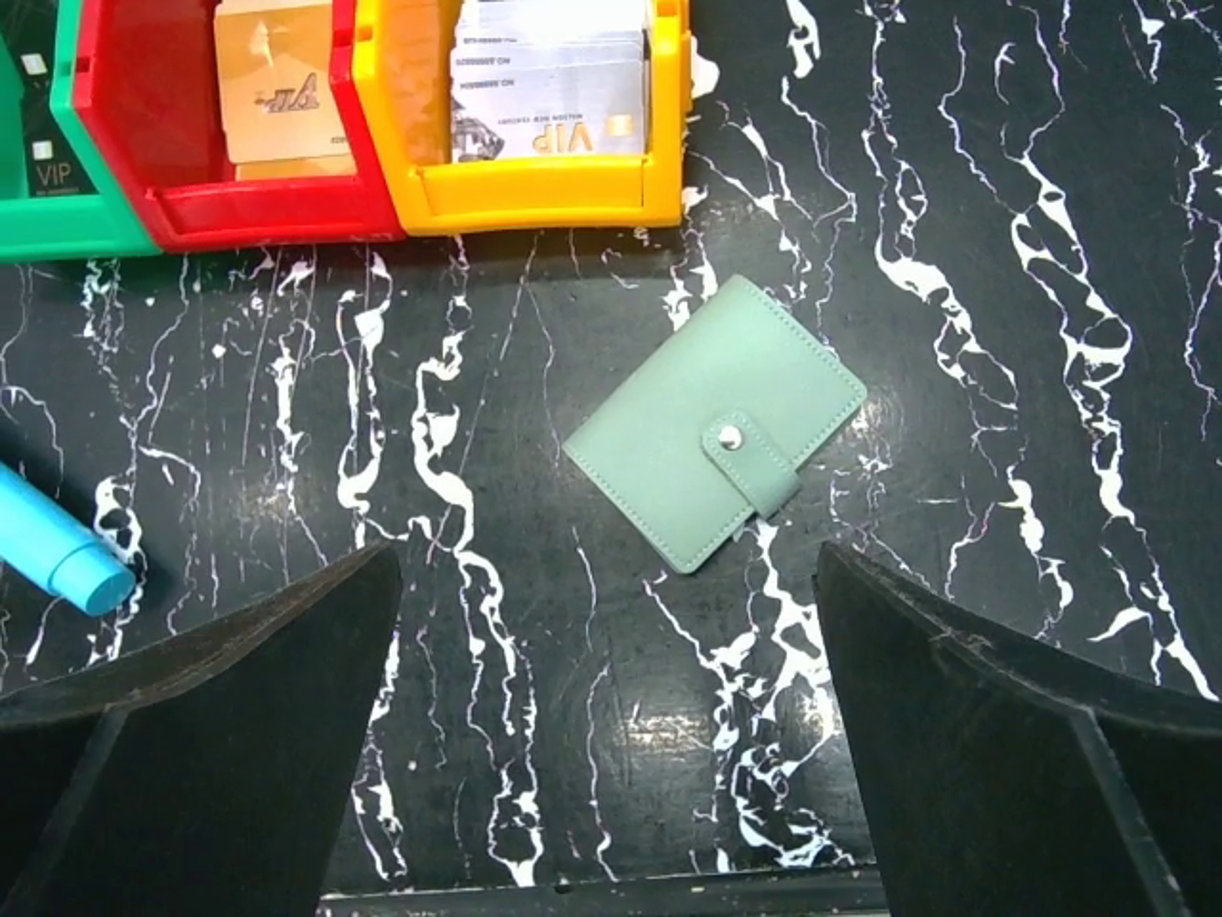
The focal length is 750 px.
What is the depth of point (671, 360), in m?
0.310
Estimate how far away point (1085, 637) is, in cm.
29.0
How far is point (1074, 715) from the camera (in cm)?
6.9
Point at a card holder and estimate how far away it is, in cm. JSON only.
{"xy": [688, 430], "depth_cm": 30.4}
